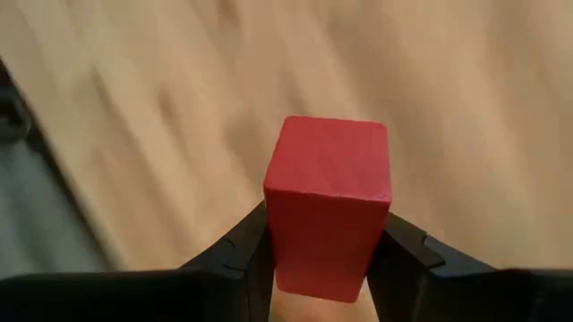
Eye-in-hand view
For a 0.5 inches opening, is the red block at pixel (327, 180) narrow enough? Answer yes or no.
No.
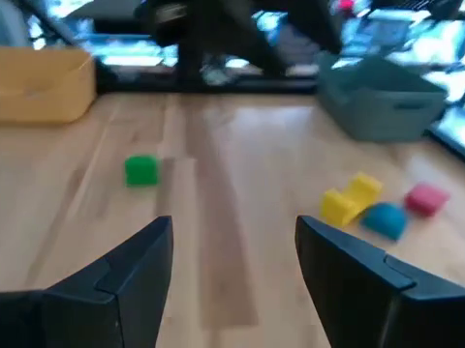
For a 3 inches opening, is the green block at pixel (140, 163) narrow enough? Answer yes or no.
Yes.
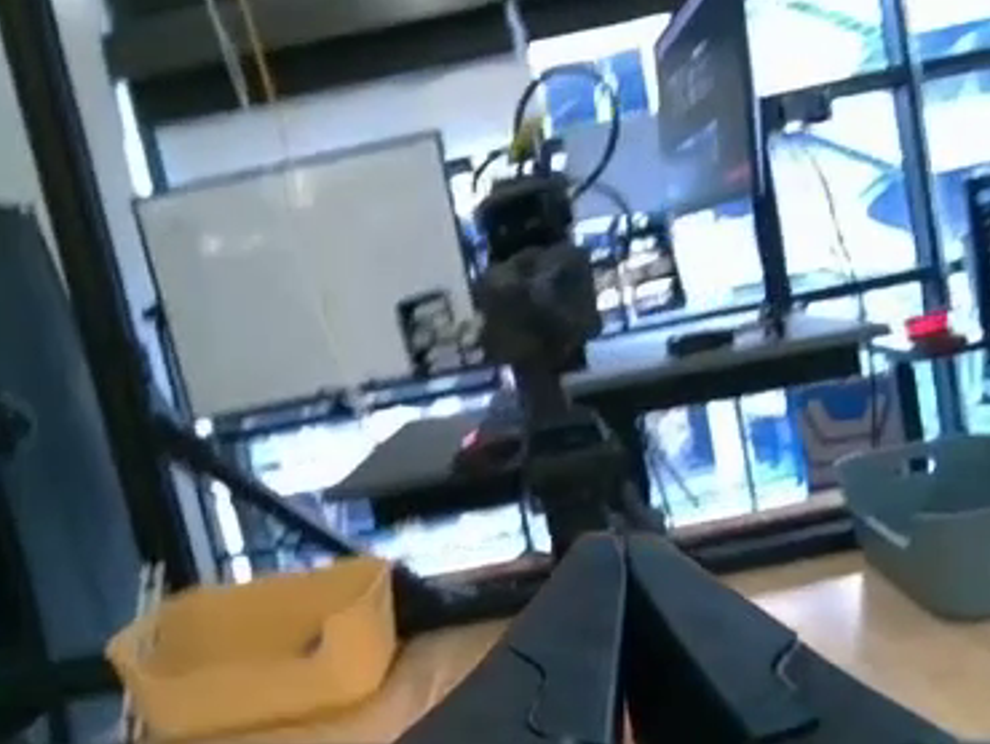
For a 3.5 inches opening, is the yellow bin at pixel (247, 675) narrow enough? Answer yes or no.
No.
